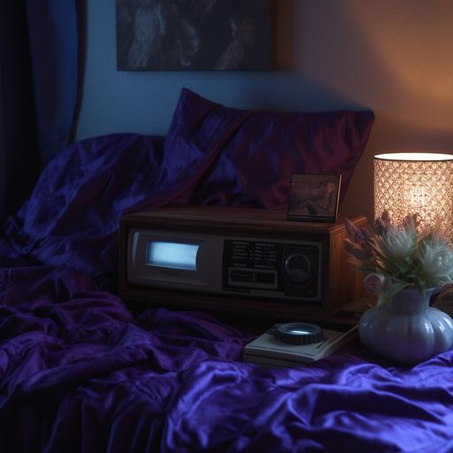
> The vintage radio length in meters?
around 0.47 m
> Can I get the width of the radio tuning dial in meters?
around 0.06 m
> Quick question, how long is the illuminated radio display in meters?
around 0.10 m
